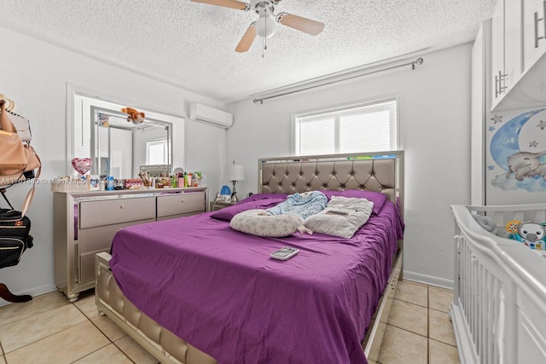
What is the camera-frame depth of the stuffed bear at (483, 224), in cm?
164.6
